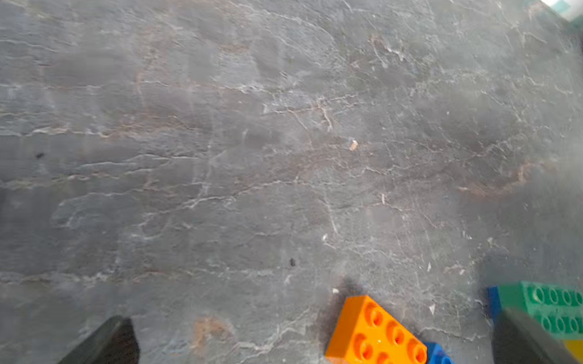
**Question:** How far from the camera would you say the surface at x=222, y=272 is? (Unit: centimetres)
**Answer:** 19.7 centimetres

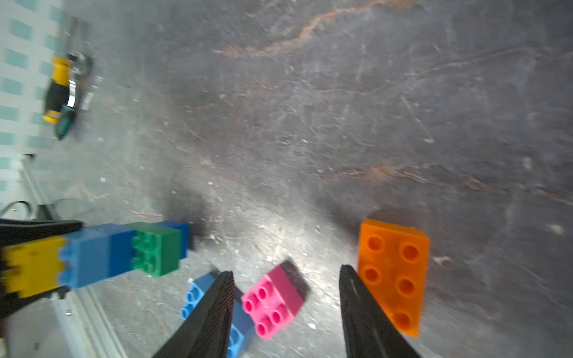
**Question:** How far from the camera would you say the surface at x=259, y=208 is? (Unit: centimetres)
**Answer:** 17.0 centimetres

